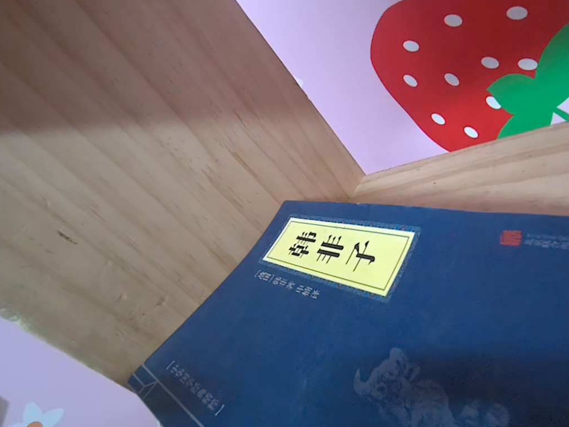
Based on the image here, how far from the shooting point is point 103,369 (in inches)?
7.85

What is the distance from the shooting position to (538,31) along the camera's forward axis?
281 mm

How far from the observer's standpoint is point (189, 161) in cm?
23.1

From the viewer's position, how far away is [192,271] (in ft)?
0.736

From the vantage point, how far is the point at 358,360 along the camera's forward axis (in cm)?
13.4

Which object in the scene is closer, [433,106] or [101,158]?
[101,158]

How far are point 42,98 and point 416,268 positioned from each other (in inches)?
7.35

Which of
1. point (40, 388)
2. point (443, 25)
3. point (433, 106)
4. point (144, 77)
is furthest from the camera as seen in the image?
point (40, 388)

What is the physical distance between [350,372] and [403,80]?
0.319 m

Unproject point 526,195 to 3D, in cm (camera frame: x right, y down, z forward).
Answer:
(10.8, -0.8, 15.3)

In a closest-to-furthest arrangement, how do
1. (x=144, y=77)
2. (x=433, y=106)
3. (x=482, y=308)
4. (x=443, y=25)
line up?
1. (x=482, y=308)
2. (x=144, y=77)
3. (x=443, y=25)
4. (x=433, y=106)

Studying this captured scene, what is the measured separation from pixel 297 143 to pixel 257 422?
176 mm

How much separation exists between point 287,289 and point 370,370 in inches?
2.83

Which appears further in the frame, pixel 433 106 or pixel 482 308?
pixel 433 106

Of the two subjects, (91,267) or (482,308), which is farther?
(91,267)

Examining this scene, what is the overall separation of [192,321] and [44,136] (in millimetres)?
109

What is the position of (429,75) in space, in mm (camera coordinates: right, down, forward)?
(142, -124, 357)

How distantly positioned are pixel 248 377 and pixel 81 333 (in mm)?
90

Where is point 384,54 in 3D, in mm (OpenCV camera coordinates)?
(101, -144, 371)

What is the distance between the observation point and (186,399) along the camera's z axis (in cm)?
17.1

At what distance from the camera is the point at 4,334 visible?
0.543 m

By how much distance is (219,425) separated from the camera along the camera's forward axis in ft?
0.488

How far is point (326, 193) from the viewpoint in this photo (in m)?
0.277
